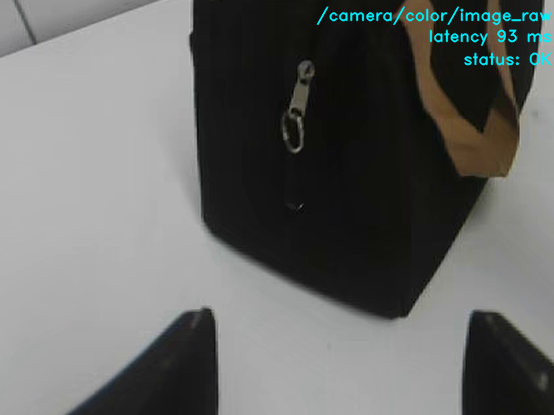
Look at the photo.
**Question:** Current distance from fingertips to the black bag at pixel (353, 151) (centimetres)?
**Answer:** 20.5

